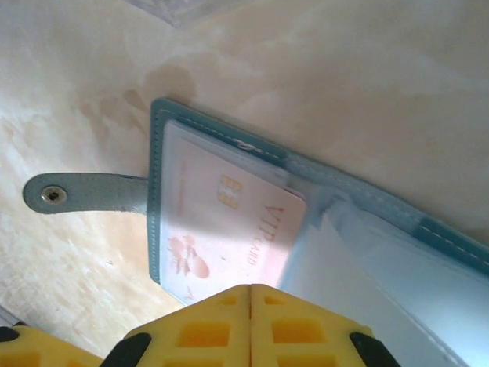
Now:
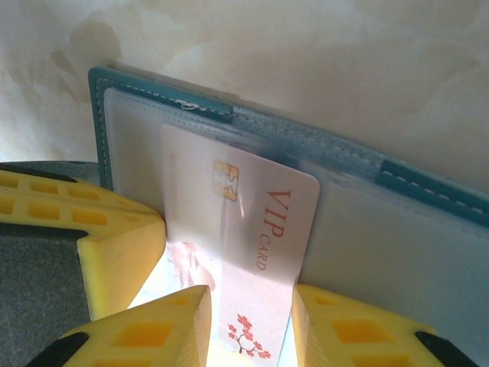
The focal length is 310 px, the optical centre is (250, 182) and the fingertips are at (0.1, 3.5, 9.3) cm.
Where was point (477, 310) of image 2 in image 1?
out of view
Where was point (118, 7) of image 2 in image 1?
[197, 54]
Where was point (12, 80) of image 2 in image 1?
[82, 115]
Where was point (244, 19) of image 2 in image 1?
[323, 70]
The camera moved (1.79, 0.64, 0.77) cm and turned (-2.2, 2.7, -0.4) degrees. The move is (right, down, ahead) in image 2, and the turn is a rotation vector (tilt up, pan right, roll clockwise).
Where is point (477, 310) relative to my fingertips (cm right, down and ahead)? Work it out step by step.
In image 1: out of view, so can't triangulate
Depth ≈ 7.7 cm
Right of the camera = (x - centre x) × depth / focal length = (477 - 250) × 7.7 / 310 = 5.6 cm
Down from the camera = (y - centre y) × depth / focal length = (310 - 182) × 7.7 / 310 = 3.2 cm
Offset = (right, down, depth) - fingertips = (5.6, 3.2, 7.7) - (0.1, 3.5, 9.3) = (5.5, -0.3, -1.6) cm
Would closing now pinch that exact spot? no
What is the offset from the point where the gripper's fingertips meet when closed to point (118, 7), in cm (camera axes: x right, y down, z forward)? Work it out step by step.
In image 1: (197, 54)
Lens distortion: small
Without the rotation = (197, 54) rotated by (2.2, -2.7, 0.4) degrees = (182, 38)
Disparity in x = 182 - 118 = 64 px
Pixels from centre = 182 - 250 = -68 px
Depth = (focal length × move right - pixels from centre × move ahead) / disparity = (310 × 1.79 - (-68) × 0.77) / 64 = (554.9 - (-52.36)) / 64 = 607.26 / 64 = 9.5 cm
Right of the camera ≈ -4.1 cm
Down from the camera ≈ -5.5 cm
Offset = (right, down, depth) - fingertips = (-4.1, -5.5, 9.5) - (0.1, 3.5, 9.3) = (-4.2, -9.0, 0.2) cm
Would closing now pinch that exact spot? no
